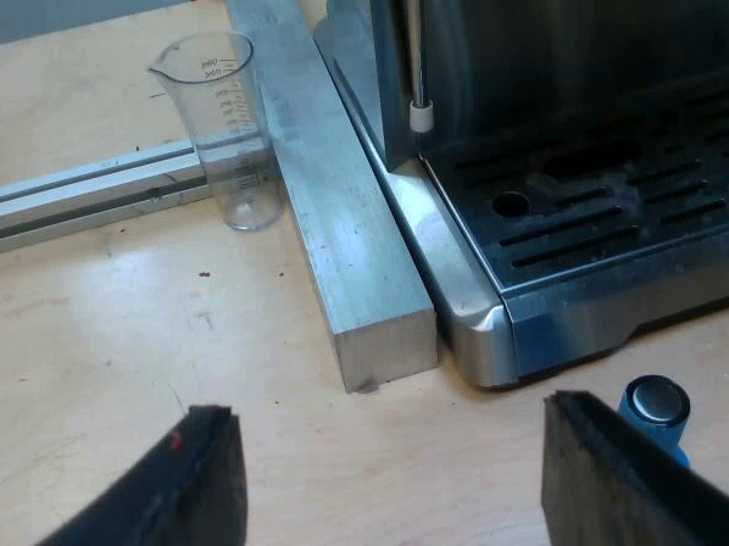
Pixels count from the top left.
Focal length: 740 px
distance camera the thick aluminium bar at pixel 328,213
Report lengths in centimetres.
The depth is 40.2 centimetres.
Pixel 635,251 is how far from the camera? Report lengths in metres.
Pixel 635,251 sits about 0.357 metres away.
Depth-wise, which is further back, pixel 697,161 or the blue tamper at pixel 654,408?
Looks like pixel 697,161.
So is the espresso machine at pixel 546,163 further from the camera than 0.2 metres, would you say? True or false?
True
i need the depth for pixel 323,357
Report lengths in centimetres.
The depth is 40.0 centimetres.
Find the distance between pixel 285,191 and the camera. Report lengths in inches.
Estimated at 17.1 inches.
